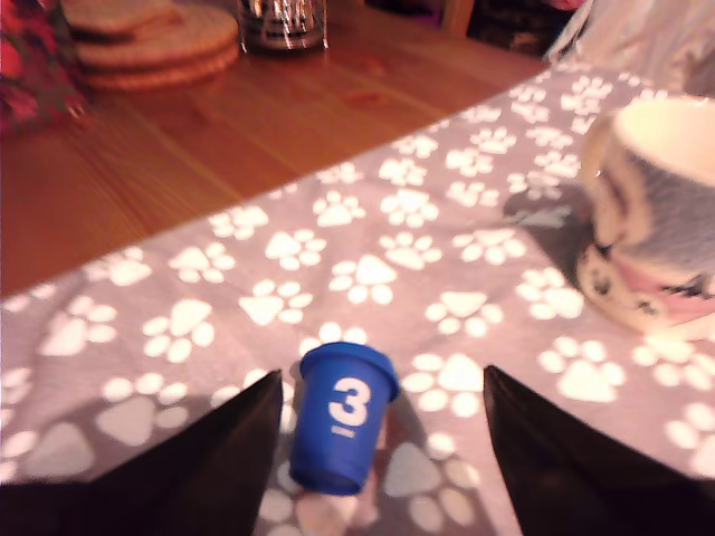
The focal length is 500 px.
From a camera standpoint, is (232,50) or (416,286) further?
(232,50)

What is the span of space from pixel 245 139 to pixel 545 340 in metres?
0.255

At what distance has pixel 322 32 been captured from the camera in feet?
1.683

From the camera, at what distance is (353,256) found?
0.845ft

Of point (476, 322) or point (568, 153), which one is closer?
point (476, 322)

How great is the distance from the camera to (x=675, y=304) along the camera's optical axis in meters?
0.207

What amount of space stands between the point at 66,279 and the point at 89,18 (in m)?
0.295

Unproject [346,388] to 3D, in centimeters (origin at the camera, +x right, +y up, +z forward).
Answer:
(-0.5, -3.8, 16.3)

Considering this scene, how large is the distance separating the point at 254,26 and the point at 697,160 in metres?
0.406

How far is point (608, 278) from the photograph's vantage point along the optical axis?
22.3cm

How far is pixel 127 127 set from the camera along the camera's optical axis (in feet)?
1.235

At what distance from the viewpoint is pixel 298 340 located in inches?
8.49

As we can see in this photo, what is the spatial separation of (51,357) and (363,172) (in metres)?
0.203

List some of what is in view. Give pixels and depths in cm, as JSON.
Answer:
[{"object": "cup", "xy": [656, 218], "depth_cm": 19.2}]

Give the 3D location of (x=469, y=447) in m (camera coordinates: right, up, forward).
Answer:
(0.038, -0.061, 0.177)

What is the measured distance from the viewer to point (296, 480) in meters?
0.164

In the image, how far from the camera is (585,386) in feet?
0.653

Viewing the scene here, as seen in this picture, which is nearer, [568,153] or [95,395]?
[95,395]
